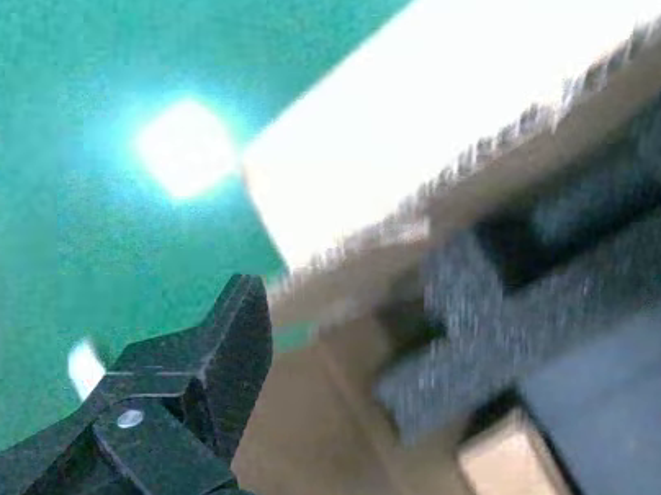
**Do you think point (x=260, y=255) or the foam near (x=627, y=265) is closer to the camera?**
The foam near (x=627, y=265).

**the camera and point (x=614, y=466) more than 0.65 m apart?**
No.

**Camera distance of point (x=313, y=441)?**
About 0.305 m.

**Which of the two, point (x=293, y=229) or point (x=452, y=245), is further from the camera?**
Point (x=293, y=229).

